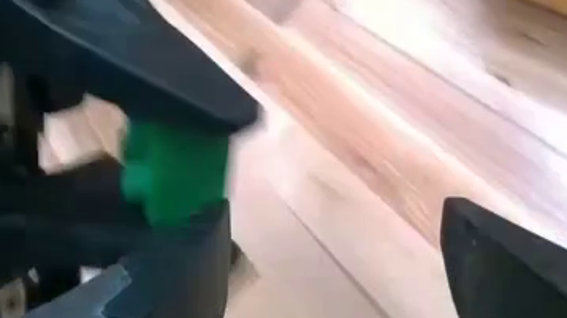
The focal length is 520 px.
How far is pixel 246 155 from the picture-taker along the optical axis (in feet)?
1.20

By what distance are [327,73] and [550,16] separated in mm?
137

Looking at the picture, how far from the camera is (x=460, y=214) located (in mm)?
96

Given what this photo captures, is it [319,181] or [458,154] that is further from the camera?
[319,181]

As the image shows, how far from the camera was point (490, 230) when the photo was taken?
88 mm

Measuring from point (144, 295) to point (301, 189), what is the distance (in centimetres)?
26.8

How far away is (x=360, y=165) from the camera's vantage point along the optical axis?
314 mm

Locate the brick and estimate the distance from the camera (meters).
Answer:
(175, 177), 0.120 meters

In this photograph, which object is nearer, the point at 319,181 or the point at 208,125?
the point at 208,125

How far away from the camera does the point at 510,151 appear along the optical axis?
0.27m

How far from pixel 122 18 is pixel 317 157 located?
22.2cm

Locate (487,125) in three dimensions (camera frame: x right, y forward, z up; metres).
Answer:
(0.111, 0.278, 0.018)

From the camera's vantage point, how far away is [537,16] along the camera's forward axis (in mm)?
277

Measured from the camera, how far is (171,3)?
1.521ft

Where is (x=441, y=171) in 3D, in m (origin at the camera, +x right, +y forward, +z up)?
(0.088, 0.286, -0.007)

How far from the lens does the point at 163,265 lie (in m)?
0.07

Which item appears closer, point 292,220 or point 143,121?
point 143,121

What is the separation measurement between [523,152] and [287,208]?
0.476ft
